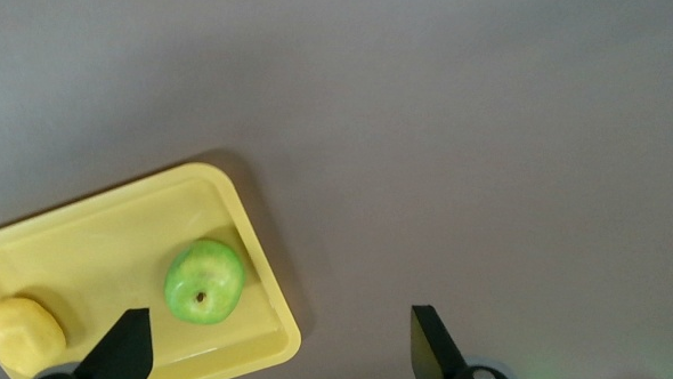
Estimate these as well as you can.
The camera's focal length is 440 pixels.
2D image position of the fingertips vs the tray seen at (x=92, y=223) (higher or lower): lower
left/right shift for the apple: 0.086 m to the left
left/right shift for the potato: 0.287 m to the left
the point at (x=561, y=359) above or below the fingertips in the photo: below
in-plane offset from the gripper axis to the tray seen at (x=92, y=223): 0.214 m to the left, then 0.046 m down
